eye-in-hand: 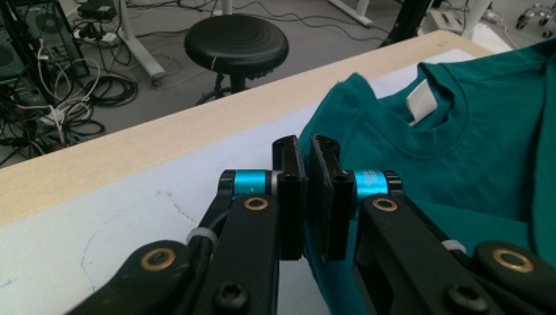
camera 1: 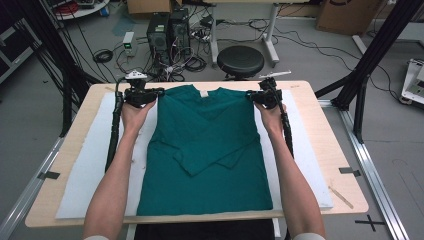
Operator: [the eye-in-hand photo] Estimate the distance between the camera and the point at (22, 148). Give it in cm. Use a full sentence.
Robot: From where the picture was taken, the point at (22, 148) is about 104.7 centimetres away.
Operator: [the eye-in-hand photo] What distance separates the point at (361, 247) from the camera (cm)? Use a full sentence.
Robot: From the lens, the point at (361, 247) is about 7.6 centimetres away.
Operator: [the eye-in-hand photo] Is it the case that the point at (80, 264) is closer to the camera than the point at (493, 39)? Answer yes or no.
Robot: Yes.
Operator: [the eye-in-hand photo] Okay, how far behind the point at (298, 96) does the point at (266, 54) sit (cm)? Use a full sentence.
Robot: The depth of the point at (266, 54) exceeds that of the point at (298, 96) by 44.3 centimetres.
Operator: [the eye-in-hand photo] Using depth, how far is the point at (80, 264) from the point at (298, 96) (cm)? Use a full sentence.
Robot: Measured in 3D, the distance from the point at (80, 264) to the point at (298, 96) is 28.5 centimetres.
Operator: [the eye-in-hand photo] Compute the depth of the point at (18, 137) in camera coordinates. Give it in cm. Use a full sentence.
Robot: From where the picture was taken, the point at (18, 137) is about 105.0 centimetres away.
